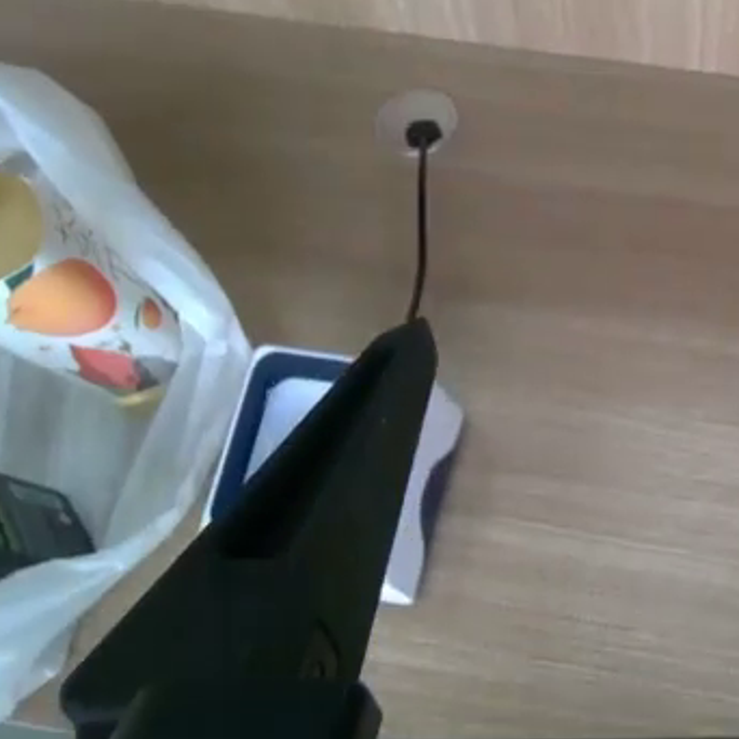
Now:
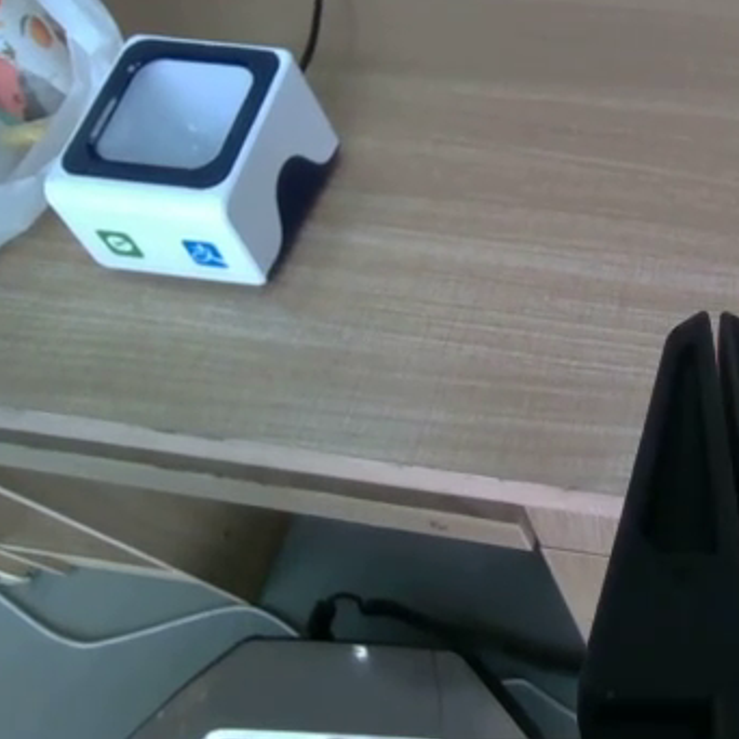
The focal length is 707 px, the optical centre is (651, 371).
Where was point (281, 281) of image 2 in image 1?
[426, 593]
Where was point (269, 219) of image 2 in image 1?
[413, 542]
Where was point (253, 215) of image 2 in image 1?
[402, 551]
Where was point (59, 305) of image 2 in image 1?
hidden
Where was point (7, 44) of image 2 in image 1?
[123, 341]
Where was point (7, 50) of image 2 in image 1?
[123, 346]
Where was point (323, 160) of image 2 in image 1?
[451, 447]
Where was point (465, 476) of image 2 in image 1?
out of view
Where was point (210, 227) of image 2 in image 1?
hidden
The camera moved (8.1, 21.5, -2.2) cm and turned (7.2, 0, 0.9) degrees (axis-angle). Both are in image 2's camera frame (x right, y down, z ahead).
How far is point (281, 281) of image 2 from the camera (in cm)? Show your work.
Match in image 1: (426, 593)
Lens distortion: small
Without the rotation = (426, 593) rotated by (-7.2, 0, -0.9) degrees = (419, 699)
Shift in y = 699 - 281 = 418 px
Pixels from centre = 699 - 371 = 328 px
Depth = (focal length * move down - pixels from centre * move ahead) / shift = (707 * 21.5 - 328 * (-2.2)) / 418 = (15200.5 - (-721.6)) / 418 = 15922.1 / 418 = 38.1 cm
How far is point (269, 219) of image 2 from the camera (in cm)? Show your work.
Match in image 1: (413, 542)
Lens distortion: small
Without the rotation = (413, 542) rotated by (-7.2, 0, -0.9) degrees = (407, 643)
Shift in y = 643 - 219 = 424 px
Pixels from centre = 643 - 371 = 272 px
Depth = (focal length * move down - pixels from centre * move ahead) / shift = (707 * 21.5 - 272 * (-2.2)) / 424 = (15200.5 - (-598.4)) / 424 = 15798.9 / 424 = 37.3 cm
